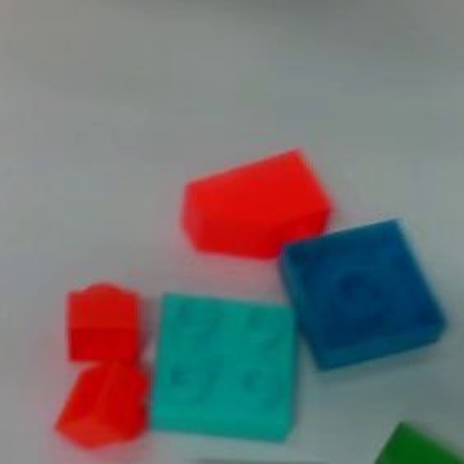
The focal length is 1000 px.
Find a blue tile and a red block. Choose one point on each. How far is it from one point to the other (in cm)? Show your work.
Blue tile: pixel (363, 302), depth ≈ 24.0 cm
Red block: pixel (246, 211), depth ≈ 24.1 cm
Offset in the image plane ≈ 3.6 cm
Depth offset = 24.1 - 24.0 = 0.1 cm
Total distance = sqrt(offset in the image plane^2 + depth offset^2) = sqrt(3.6^2 + 0.1^2) = 3.6 cm
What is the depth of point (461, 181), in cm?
27.5
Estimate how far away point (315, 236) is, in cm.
25.0
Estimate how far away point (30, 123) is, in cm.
26.2
